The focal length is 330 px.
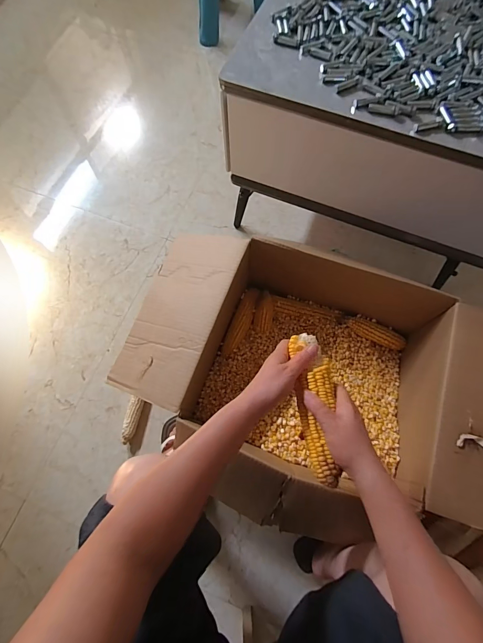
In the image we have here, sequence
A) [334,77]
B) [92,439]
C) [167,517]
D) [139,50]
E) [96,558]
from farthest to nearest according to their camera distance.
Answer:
[139,50] → [92,439] → [334,77] → [167,517] → [96,558]

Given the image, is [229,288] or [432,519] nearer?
[229,288]

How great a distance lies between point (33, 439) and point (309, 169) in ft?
3.20

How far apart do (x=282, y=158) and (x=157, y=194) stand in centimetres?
51.9

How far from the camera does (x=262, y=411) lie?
0.40 m

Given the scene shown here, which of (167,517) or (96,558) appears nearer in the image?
(96,558)

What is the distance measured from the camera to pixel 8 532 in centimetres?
80.1

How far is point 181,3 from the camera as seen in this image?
4.723 feet

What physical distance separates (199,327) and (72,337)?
50.2 cm

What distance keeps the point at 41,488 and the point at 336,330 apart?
846 mm

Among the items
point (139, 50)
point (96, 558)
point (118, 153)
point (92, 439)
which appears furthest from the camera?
point (139, 50)

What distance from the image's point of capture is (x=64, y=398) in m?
0.90

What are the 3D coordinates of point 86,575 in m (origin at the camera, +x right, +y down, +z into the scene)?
(-0.125, 0.205, 0.268)

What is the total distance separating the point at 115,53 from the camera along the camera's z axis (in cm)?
136.4

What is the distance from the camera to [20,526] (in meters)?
0.81

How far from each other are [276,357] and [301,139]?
1.777 ft

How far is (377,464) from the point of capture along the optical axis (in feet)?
1.20

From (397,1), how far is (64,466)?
1.30m

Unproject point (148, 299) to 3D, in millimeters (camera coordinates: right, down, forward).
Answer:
(-212, -51, 755)

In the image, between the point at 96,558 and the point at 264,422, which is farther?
the point at 264,422

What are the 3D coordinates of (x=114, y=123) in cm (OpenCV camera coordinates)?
(-46.8, -72.8, 121.8)

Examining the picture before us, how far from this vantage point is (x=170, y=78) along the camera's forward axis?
1.31 metres

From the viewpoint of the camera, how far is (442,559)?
32.2 cm
